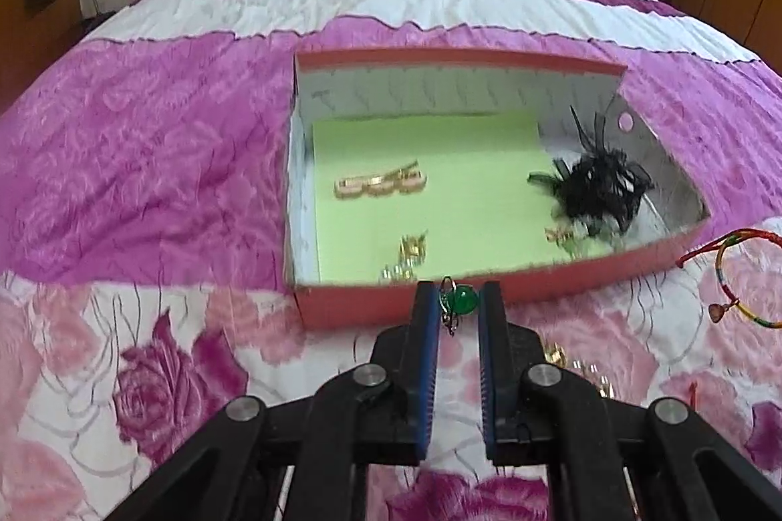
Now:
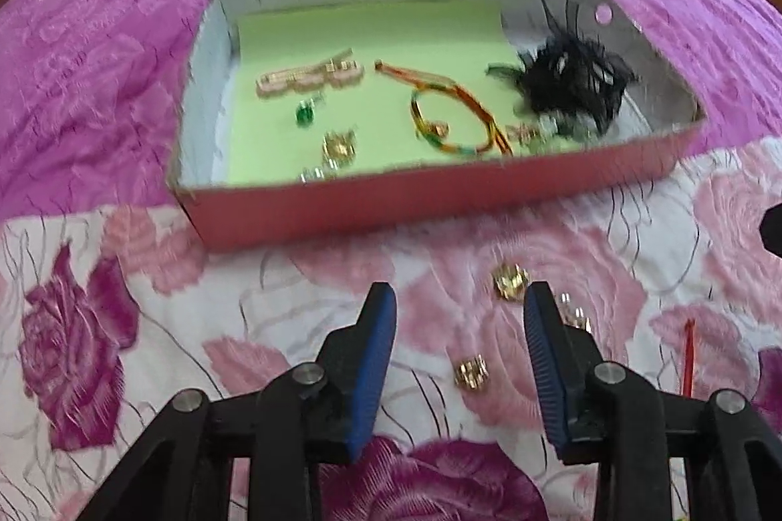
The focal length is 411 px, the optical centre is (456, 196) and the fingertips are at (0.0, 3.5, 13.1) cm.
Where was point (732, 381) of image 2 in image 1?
[728, 429]
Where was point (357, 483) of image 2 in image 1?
[434, 508]
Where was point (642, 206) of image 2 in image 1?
[656, 292]
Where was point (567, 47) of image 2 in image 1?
[596, 161]
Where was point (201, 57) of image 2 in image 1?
[292, 162]
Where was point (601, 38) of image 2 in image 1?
[623, 146]
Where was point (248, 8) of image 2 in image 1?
[322, 114]
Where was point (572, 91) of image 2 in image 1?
[598, 195]
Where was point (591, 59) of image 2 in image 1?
[615, 169]
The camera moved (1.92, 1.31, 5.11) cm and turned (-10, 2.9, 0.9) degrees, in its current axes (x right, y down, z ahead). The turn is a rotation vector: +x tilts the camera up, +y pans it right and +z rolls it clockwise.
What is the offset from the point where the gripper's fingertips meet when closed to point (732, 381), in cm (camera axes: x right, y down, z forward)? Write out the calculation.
Same point in image 1: (728, 429)
Lens distortion: too large to triangulate
Depth: about 15.5 cm
Right of the camera: about 13.7 cm
Down from the camera: about 9.2 cm
From the fingertips = (right, down, depth) - fingertips = (13.7, 9.2, 15.5) - (0.0, 3.5, 13.1) = (13.7, 5.7, 2.4) cm
Between the fingers? no
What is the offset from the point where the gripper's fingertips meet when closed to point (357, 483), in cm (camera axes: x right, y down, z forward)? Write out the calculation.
Same point in image 1: (434, 508)
Lens distortion: too large to triangulate
Depth: about 11.4 cm
Right of the camera: about -3.4 cm
Down from the camera: about 10.0 cm
From the fingertips = (right, down, depth) - fingertips = (-3.4, 10.0, 11.4) - (0.0, 3.5, 13.1) = (-3.4, 6.5, -1.7) cm
Between the fingers? no
